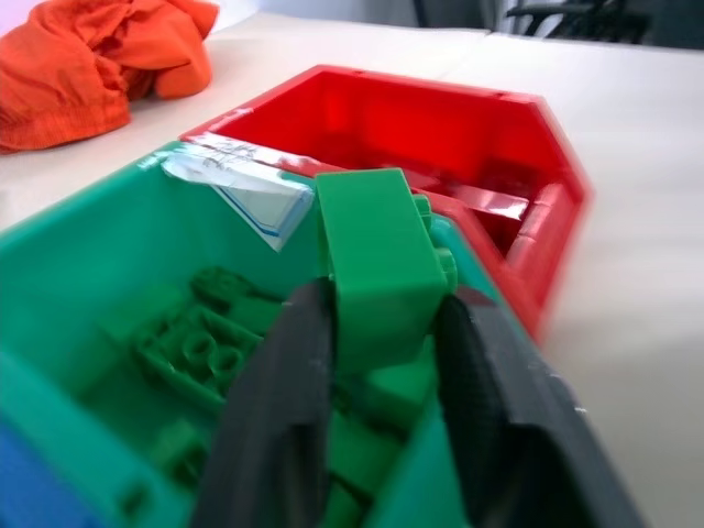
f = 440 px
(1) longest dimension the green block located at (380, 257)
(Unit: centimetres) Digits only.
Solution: 4.5
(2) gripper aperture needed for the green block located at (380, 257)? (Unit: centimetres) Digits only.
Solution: 2.1
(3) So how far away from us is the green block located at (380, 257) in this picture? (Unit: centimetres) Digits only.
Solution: 8.5
